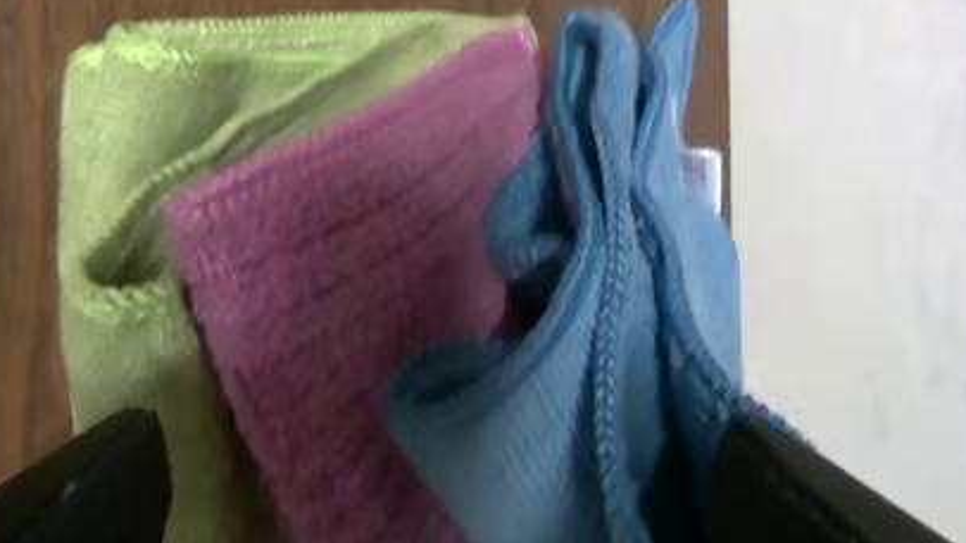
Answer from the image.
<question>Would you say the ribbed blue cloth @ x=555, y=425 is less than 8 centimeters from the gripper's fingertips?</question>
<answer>yes</answer>
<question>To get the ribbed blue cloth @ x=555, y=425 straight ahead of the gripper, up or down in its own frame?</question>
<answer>down</answer>
